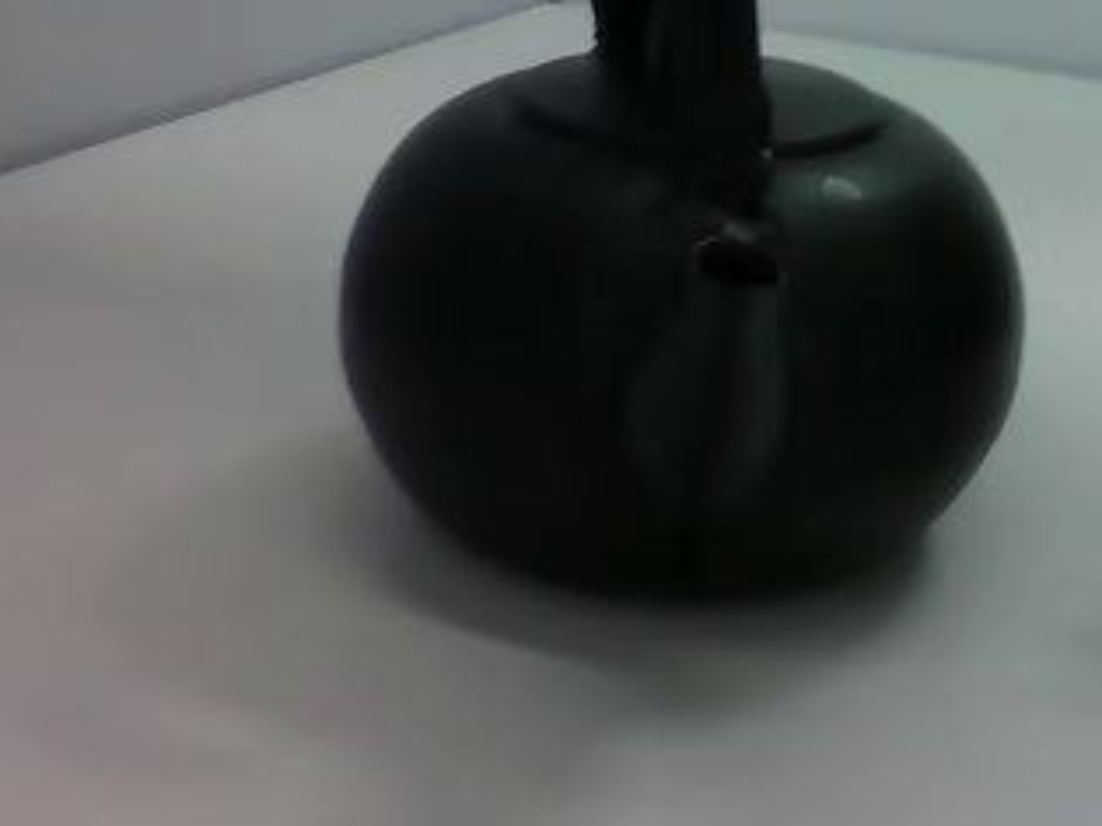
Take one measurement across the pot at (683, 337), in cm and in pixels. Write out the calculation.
Actual size ~ 11.8 cm
Edge pixels: (483, 85), (1014, 397)
Size in pixels = sqrt((1014 - 483)**2 + (397 - 85)**2) = 616 px
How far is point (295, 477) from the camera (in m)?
0.44
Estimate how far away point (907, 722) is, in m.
0.36
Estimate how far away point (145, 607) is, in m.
0.38
